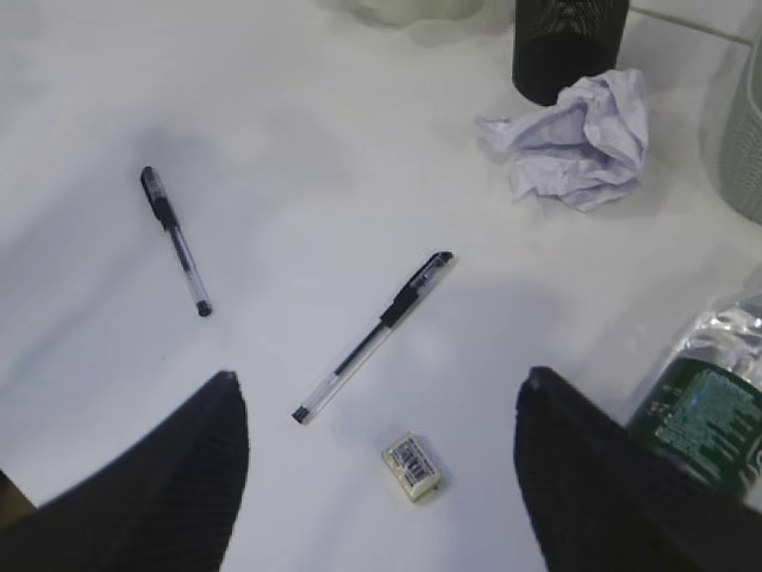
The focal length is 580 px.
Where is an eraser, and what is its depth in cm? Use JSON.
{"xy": [411, 466], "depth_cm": 33.4}
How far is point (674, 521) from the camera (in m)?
0.068
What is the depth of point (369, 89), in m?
0.507
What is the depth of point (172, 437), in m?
0.089
